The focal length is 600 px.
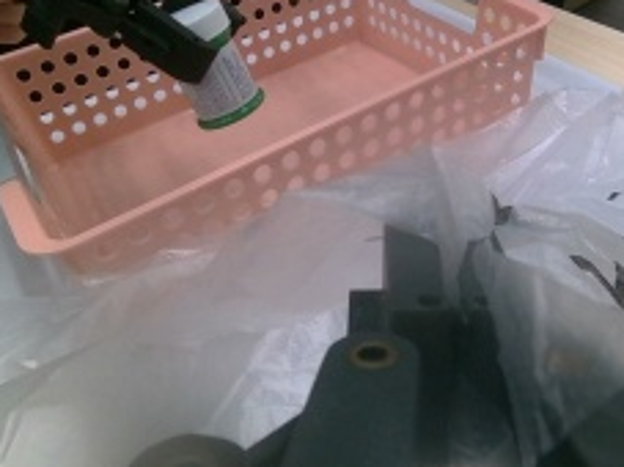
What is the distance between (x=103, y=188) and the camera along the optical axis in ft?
1.35

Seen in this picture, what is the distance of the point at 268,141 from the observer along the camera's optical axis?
42.4cm

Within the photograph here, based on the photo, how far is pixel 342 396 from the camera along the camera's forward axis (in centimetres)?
6.4

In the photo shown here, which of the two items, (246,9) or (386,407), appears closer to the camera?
(386,407)

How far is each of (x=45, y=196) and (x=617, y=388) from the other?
0.35 metres

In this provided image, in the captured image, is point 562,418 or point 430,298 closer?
point 562,418

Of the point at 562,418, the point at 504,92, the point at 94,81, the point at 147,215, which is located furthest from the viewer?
the point at 94,81

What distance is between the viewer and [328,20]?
0.48 m

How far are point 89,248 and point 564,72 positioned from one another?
0.36 meters

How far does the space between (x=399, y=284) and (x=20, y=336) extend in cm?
27.8

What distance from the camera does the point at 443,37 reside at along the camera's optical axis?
1.349 feet

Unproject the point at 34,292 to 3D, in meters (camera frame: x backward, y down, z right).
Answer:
(-0.353, 0.033, -0.154)

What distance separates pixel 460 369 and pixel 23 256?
1.171 feet

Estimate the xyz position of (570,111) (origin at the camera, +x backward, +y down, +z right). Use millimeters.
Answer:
(-294, -63, 133)

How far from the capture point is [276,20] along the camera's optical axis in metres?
0.46

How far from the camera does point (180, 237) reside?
0.914ft

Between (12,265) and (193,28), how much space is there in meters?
0.19

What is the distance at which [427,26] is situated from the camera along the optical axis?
0.42 meters

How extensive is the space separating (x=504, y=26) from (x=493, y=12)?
11mm

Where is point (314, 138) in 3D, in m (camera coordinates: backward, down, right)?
(-0.284, -0.045, 0.002)

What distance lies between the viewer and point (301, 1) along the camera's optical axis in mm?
465

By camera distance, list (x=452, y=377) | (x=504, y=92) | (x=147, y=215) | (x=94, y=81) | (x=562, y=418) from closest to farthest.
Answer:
(x=562, y=418) < (x=452, y=377) < (x=147, y=215) < (x=504, y=92) < (x=94, y=81)

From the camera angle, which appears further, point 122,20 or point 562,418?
point 122,20
